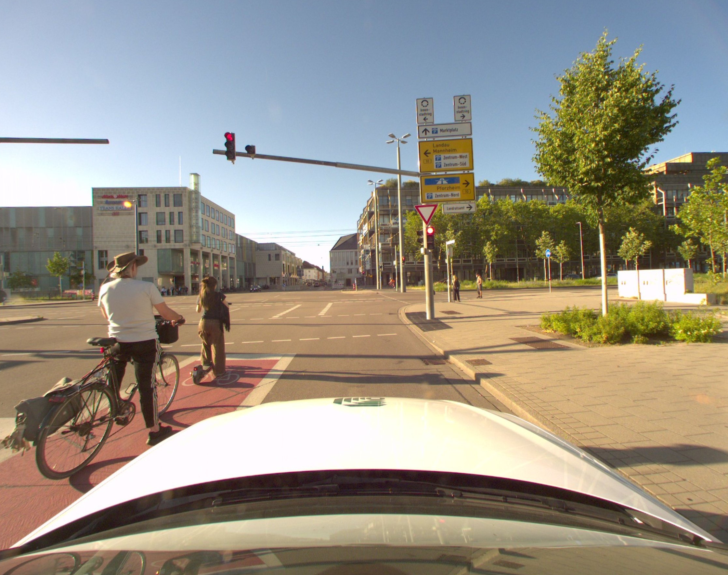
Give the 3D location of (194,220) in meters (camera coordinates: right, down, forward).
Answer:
(-33.77, -13.13, 61.08)

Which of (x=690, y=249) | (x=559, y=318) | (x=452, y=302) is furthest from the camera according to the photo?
(x=690, y=249)

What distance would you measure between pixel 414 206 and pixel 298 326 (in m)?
5.82

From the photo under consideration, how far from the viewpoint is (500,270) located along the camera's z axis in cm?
7346

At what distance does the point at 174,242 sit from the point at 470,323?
65383 millimetres

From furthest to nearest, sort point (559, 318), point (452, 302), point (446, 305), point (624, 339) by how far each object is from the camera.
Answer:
1. point (452, 302)
2. point (446, 305)
3. point (559, 318)
4. point (624, 339)

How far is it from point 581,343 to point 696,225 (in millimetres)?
19104

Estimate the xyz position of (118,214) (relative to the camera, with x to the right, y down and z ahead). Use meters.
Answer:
(-47.37, -13.75, 58.80)

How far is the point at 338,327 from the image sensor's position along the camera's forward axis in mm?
9724

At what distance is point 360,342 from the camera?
7581mm

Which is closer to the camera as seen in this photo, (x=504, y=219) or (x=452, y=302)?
(x=452, y=302)

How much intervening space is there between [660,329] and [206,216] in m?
76.6

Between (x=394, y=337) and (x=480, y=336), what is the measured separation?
6.74ft

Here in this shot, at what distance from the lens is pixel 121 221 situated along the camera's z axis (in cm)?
5889

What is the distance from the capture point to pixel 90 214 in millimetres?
58362

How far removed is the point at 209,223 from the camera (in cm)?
7021

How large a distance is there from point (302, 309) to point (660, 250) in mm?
81771

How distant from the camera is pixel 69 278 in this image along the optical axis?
54905 mm

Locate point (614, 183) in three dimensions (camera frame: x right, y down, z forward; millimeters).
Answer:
(5701, -2344, 7320)

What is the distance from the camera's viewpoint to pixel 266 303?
21568mm

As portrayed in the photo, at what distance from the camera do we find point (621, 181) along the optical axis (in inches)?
283

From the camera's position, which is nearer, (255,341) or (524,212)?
(255,341)

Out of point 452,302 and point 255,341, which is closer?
point 255,341
